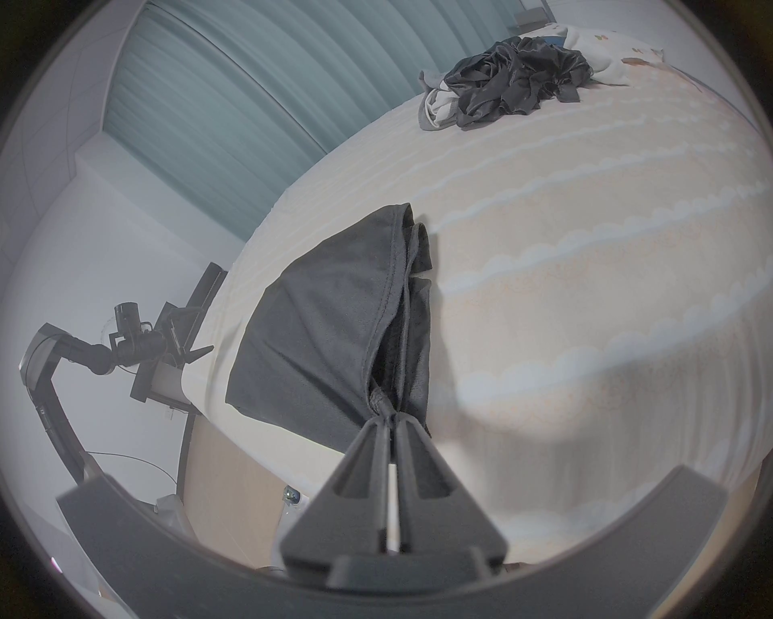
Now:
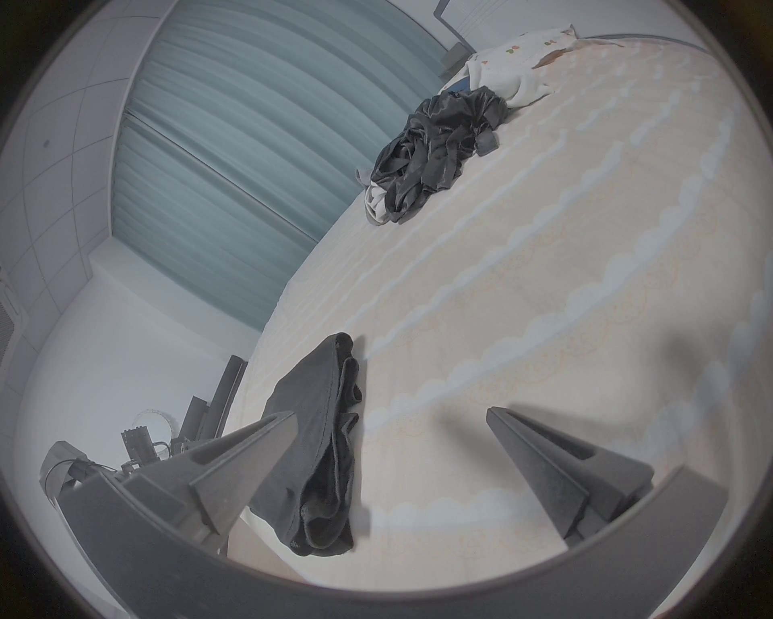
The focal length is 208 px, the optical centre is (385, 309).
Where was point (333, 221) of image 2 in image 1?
[349, 135]
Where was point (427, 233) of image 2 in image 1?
[506, 140]
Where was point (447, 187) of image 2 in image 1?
[525, 113]
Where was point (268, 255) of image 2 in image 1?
[269, 159]
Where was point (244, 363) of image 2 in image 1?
[223, 272]
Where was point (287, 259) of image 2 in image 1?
[289, 167]
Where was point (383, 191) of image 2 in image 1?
[454, 95]
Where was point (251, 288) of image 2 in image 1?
[243, 194]
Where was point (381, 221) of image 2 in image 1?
[436, 126]
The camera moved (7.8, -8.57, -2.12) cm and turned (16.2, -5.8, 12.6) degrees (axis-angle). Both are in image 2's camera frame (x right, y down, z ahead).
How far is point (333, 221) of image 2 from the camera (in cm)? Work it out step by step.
In image 1: (349, 135)
Lens distortion: too large to triangulate
Estimated depth ≈ 158.9 cm
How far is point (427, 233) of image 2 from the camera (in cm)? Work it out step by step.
In image 1: (506, 140)
Lens distortion: too large to triangulate
Estimated depth ≈ 26.2 cm
